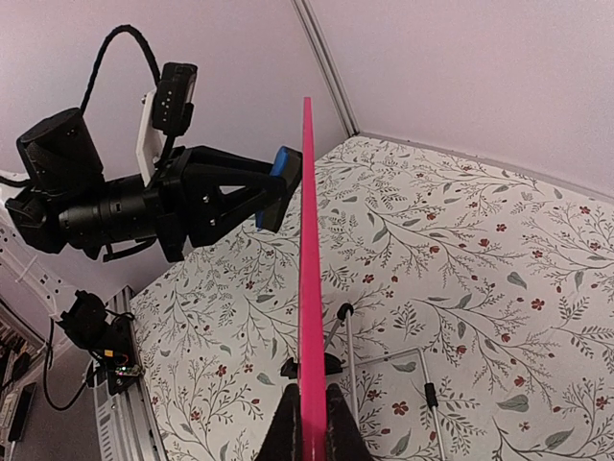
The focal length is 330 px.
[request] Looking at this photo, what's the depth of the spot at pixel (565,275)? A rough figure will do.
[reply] 0.32 meters.
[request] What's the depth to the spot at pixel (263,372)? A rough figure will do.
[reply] 0.40 meters.
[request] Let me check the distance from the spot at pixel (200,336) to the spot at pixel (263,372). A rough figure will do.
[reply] 0.15 meters.
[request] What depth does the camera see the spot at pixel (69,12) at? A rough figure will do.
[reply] 0.44 meters.
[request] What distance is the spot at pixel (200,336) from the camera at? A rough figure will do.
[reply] 0.49 meters.
